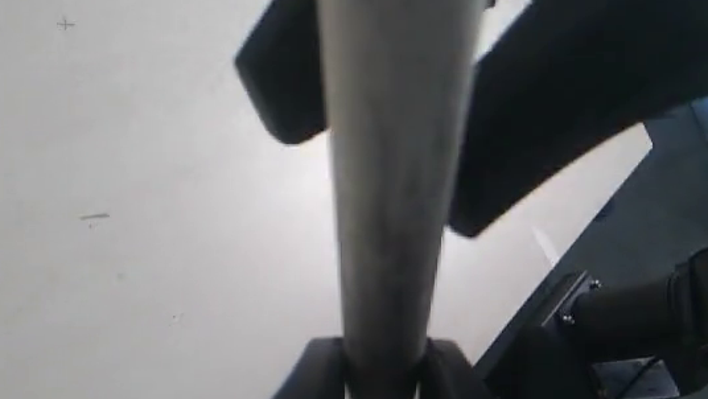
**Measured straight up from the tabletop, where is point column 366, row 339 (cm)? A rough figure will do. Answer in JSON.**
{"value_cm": 24}

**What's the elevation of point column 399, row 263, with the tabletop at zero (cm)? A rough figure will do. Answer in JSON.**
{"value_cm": 26}

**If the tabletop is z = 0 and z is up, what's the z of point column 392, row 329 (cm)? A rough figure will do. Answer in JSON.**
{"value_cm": 25}

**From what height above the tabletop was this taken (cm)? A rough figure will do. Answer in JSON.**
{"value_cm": 31}

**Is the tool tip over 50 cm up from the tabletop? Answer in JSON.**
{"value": false}

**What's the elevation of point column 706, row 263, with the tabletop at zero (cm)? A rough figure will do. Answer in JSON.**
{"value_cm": 14}

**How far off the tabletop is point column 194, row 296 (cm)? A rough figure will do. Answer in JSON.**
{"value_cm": 0}

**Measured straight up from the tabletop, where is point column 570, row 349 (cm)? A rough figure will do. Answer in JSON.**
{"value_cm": 2}

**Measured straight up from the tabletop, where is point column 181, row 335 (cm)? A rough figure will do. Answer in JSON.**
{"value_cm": 0}

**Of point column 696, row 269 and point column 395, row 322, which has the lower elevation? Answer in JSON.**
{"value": "point column 696, row 269"}

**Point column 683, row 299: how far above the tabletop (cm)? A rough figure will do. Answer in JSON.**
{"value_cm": 12}

